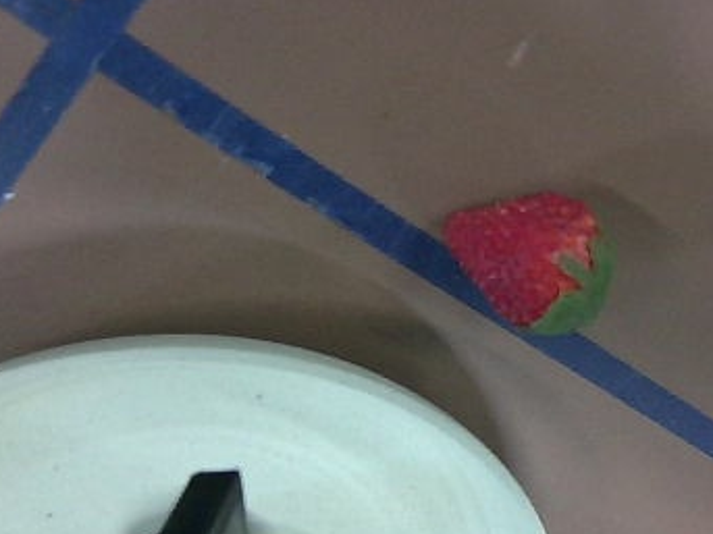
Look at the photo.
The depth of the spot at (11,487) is 23.9 cm.
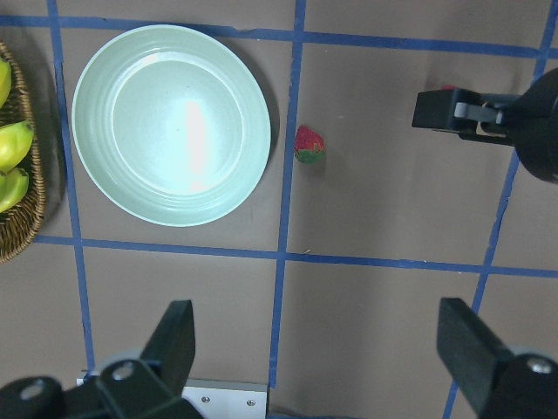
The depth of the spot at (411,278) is 47.8 cm.
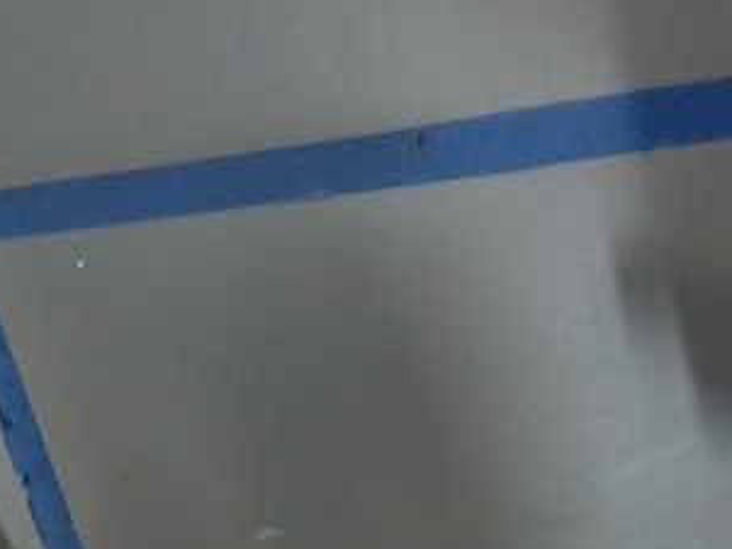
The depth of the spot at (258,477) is 22.5 cm.
